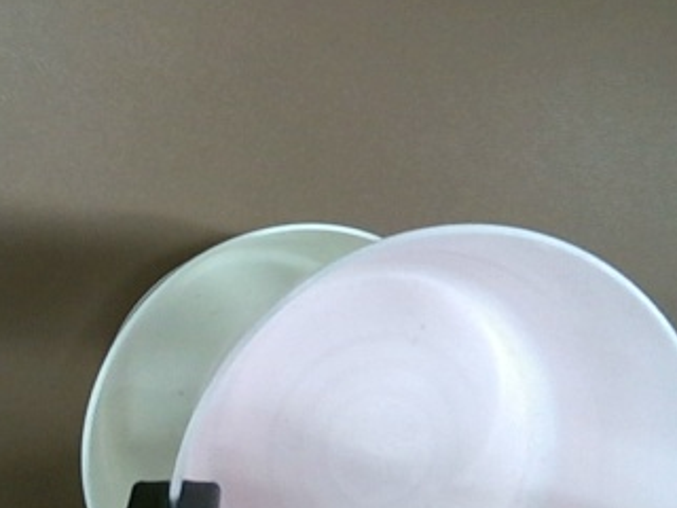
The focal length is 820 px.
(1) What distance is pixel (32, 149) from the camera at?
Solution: 21.9 centimetres
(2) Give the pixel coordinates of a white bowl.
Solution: (174, 360)
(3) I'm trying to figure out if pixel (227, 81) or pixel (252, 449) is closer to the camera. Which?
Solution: Pixel (252, 449)
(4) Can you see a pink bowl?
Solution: Yes
